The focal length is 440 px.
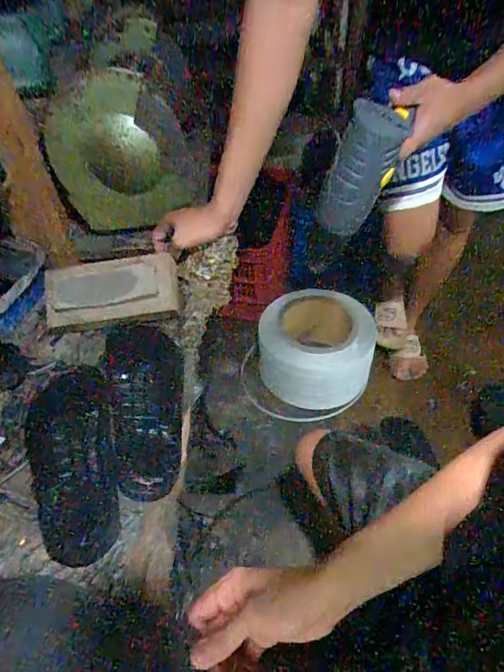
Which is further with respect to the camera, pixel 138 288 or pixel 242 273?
pixel 242 273

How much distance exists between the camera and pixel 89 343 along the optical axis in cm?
65.1

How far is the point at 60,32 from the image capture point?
0.604 m

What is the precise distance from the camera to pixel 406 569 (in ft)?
1.272

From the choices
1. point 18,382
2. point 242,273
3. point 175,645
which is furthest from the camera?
point 242,273

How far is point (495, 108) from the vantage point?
75.2cm

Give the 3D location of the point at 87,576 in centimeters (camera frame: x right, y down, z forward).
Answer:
(-16.6, 24.3, 43.6)

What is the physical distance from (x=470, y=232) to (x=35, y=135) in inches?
36.09

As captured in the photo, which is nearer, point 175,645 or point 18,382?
point 175,645

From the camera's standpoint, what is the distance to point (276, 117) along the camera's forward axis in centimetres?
51.1

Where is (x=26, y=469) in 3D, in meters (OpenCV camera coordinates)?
(-0.261, 0.156, 0.511)

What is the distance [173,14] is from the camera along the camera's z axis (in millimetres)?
400

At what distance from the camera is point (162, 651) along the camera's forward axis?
37.3 cm

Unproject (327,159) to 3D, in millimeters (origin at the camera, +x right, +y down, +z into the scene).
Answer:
(98, -227, 573)

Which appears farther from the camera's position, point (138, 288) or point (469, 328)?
point (469, 328)

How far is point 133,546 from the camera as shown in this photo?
0.457 metres

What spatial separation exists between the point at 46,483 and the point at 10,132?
53.4cm

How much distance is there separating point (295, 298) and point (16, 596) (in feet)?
3.261

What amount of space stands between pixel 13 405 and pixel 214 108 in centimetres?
44.4

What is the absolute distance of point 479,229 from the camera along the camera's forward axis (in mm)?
1031

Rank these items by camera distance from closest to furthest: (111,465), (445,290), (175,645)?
(175,645), (111,465), (445,290)

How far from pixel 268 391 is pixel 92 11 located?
0.888 m

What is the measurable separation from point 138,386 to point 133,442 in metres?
0.082
